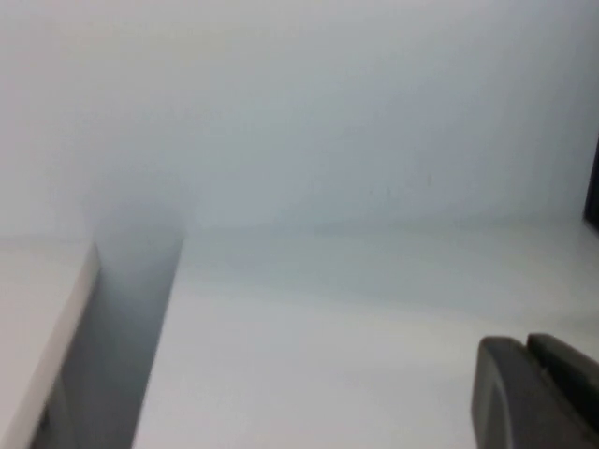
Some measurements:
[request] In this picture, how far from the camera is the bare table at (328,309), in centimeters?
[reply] That's 51.2 centimeters.
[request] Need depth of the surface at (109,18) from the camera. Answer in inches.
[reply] About 20.9 inches from the camera.
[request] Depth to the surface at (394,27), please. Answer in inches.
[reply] 21.5 inches, roughly.
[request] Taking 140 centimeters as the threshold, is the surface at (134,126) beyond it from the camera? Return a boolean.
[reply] false
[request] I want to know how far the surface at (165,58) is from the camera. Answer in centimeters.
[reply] It's 54.9 centimeters away.
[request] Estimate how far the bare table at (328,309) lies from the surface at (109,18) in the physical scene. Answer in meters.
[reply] About 0.338 meters apart.
